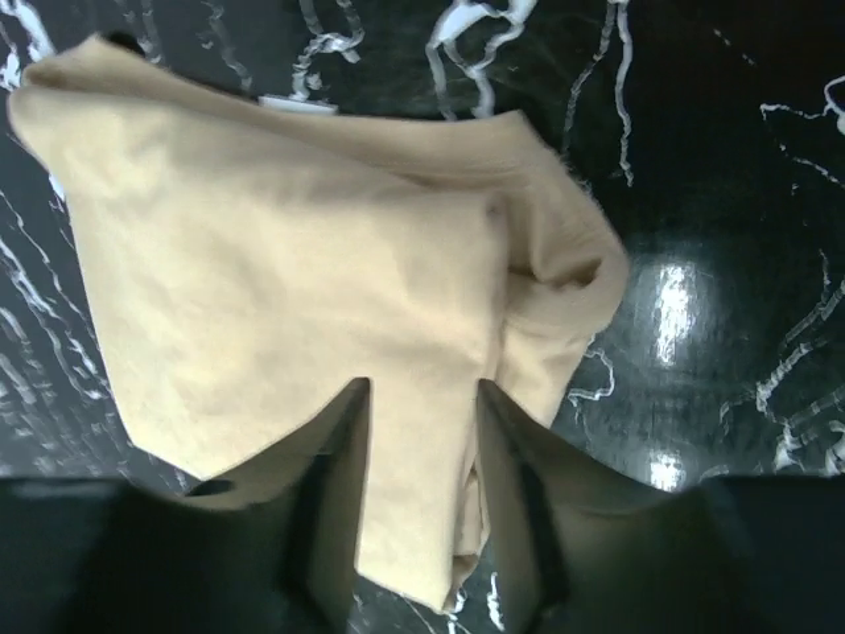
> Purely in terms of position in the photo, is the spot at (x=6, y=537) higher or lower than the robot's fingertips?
The spot at (x=6, y=537) is lower in the photo.
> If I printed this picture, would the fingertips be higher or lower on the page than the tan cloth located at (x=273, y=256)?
In the picture, the fingertips appear lower than the tan cloth located at (x=273, y=256).
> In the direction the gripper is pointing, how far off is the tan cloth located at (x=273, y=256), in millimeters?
58 millimeters more.
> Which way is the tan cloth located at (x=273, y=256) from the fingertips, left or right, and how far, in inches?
Estimate: 2.1 inches to the left.
